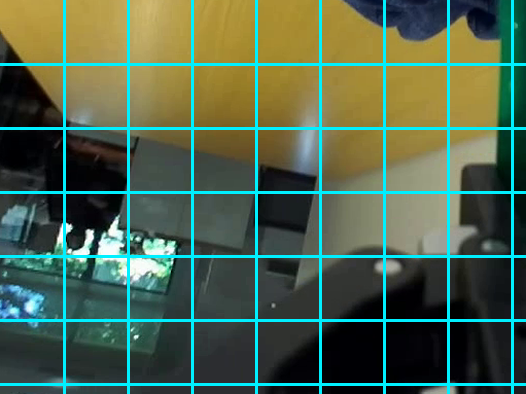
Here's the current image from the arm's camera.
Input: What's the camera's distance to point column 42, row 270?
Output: 17.5 ft
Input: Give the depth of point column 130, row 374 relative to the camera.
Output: 17.9 ft
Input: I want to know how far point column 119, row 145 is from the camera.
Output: 17.6 ft
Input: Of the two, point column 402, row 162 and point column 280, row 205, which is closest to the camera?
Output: point column 402, row 162
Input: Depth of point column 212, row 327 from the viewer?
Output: 18.0 ft
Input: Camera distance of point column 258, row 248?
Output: 18.1 ft
